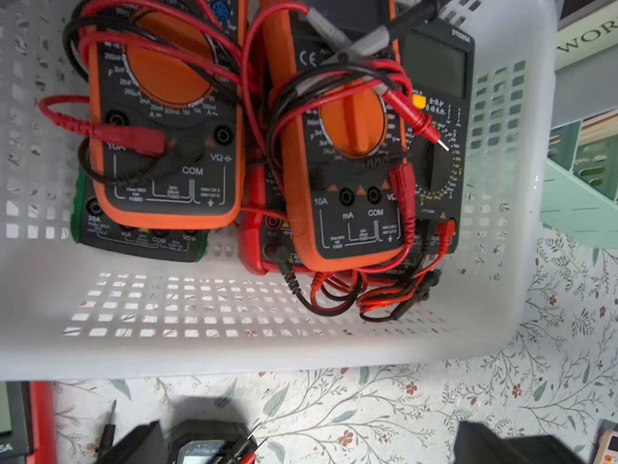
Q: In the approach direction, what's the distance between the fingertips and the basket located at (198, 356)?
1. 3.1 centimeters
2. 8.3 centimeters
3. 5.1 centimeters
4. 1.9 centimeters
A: 3. 5.1 centimeters
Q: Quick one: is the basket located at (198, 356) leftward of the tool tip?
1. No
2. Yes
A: 2. Yes
